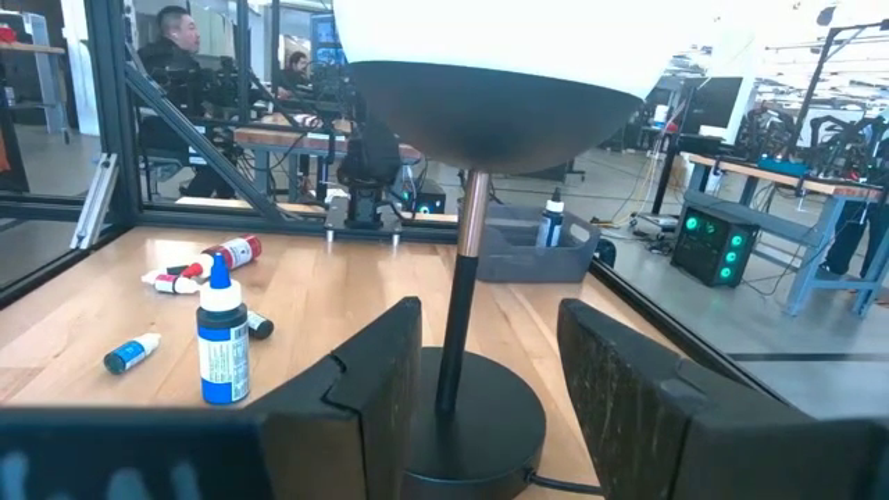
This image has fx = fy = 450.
fingertip distance (the lamp stem at pixel (461, 293)) ... 19.7 centimetres.
